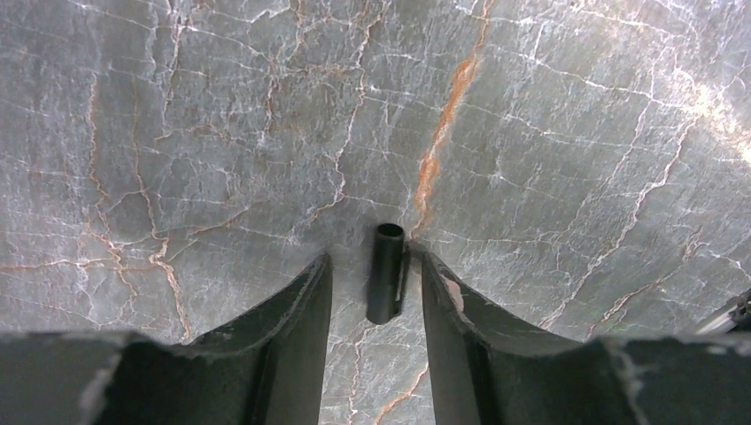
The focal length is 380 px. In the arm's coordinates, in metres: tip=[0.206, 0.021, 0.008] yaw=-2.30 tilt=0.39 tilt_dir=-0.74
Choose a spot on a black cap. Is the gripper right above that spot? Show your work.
Black cap: at (387, 270)
Spot straight below the gripper: (376, 261)
Gap right in the picture: about 0.004 m
Gap up in the picture: about -0.003 m
Picture right, in the arm's axes = (cos(yaw), sin(yaw)) = (cos(-2.30), sin(-2.30)) = (-0.666, -0.746)
Picture up, in the arm's axes = (-sin(yaw), cos(yaw)) = (0.746, -0.666)
Move = gap right * picture right + gap up * picture up = 0.004 * (-0.666, -0.746) + (-0.003) * (0.746, -0.666) = (-0.005, -0.001) m
Target = tip + move = (0.206, 0.021) + (-0.005, -0.001) = (0.201, 0.020) m
Distance to move = sqrt((-0.005)^2 + (-0.001)^2) = 0.005 m
Lined up (within 0.02 m)? 0.005 < 0.02, so yes
